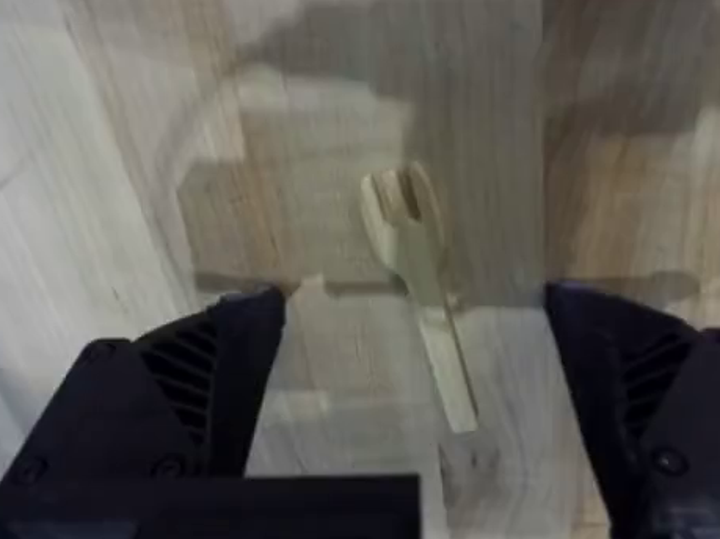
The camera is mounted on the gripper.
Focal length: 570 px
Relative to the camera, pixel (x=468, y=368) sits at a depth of 220 millimetres.
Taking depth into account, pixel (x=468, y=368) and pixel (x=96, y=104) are 158 millimetres apart.
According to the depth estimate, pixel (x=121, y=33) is 179 millimetres from the camera.
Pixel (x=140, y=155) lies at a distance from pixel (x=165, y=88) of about 25 millimetres.
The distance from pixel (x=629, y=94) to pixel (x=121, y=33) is 154 millimetres.
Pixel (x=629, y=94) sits 166 millimetres from the camera.
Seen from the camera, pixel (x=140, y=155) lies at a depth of 197 millimetres.
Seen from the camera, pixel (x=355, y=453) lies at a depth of 248 millimetres.
